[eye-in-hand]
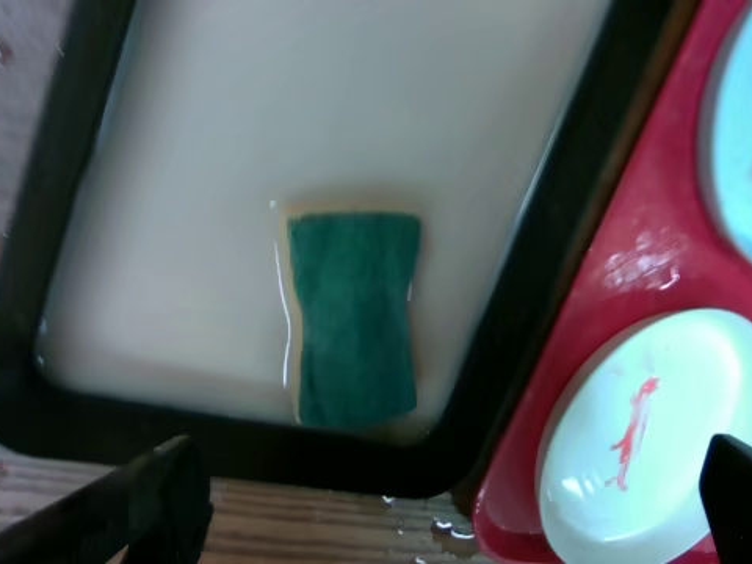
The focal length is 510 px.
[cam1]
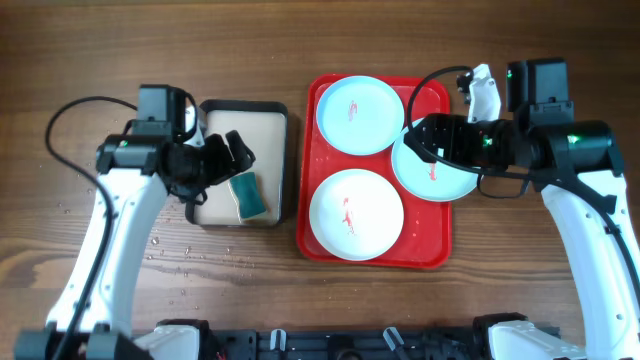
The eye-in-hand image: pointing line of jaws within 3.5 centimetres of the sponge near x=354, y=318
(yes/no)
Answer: No.
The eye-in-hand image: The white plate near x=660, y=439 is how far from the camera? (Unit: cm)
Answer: 33.2 centimetres.
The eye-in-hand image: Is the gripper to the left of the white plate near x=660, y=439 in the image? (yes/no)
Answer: Yes.
